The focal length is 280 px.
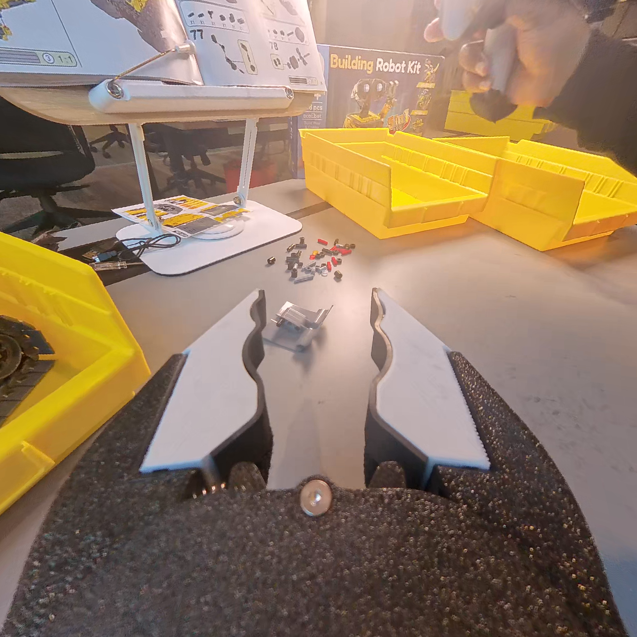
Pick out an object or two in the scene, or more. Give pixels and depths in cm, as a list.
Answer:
- grey table [496,348]: 26.0 cm

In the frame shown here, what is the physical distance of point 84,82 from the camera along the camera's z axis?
22.6 cm

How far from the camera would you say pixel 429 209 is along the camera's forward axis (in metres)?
0.40

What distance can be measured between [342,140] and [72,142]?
76.41 inches

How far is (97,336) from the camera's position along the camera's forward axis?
0.18m

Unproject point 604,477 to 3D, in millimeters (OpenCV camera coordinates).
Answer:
(186, 102, 176)

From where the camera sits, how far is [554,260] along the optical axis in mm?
398

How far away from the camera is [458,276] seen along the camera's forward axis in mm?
354

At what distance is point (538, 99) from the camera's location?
294 millimetres

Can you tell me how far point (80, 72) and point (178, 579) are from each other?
0.33 m

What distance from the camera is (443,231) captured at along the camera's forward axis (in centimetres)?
46.1

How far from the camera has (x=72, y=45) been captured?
0.22 m

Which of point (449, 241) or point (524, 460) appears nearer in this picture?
point (524, 460)

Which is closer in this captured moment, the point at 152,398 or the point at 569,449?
the point at 152,398

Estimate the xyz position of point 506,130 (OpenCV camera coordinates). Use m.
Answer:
(0.564, -0.560, 0.823)

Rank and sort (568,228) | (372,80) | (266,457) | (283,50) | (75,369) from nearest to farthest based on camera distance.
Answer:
(266,457) → (75,369) → (283,50) → (568,228) → (372,80)

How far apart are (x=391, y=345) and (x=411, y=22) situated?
2.538 ft

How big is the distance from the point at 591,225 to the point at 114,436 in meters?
0.57
